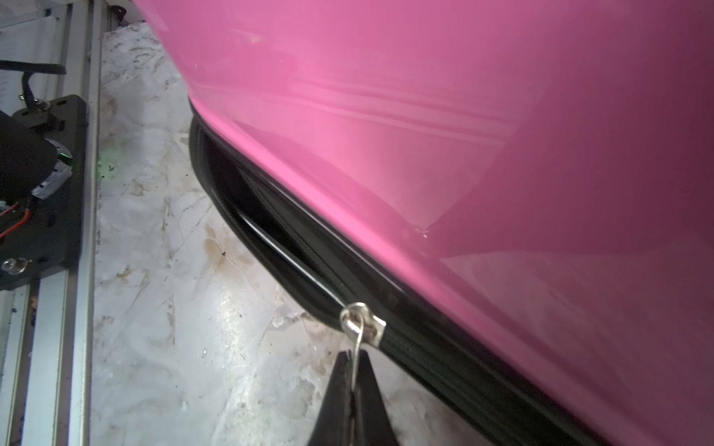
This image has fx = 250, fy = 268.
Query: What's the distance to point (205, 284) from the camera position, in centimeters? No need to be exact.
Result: ~21 cm.
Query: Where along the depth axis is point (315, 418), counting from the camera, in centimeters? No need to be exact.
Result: ~17 cm.
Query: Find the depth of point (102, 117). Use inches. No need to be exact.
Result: ~11 in.
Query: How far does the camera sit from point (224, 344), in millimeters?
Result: ~188 mm.
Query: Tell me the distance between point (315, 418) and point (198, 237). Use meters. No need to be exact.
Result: ~0.17 m.
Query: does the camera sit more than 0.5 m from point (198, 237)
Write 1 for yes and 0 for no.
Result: 0
